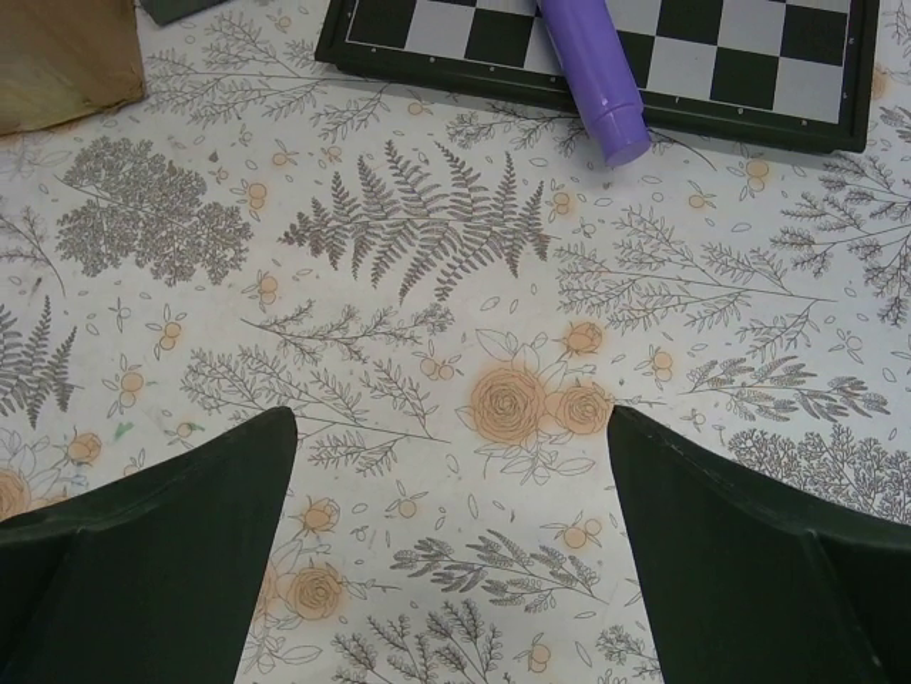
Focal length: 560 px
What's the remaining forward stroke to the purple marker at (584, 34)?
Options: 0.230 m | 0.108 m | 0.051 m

0.230 m

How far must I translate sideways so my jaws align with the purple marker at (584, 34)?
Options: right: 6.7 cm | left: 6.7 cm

right: 6.7 cm

